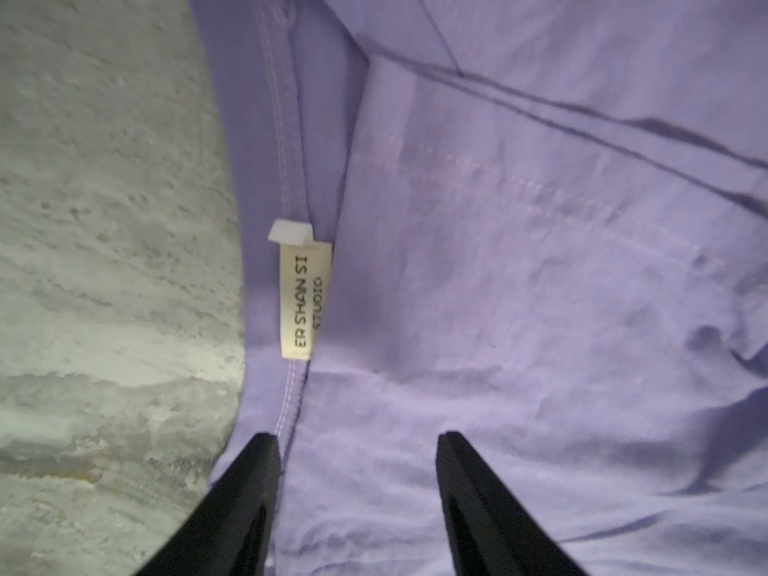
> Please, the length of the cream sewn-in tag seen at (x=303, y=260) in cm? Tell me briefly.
I'd say 3.9 cm.
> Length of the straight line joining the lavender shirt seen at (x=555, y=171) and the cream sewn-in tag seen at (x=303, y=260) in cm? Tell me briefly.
Approximately 7.7 cm.
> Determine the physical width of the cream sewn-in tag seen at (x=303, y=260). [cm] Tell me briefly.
It's about 1.5 cm across.
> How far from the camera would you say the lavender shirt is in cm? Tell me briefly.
Close to 8.7 cm.
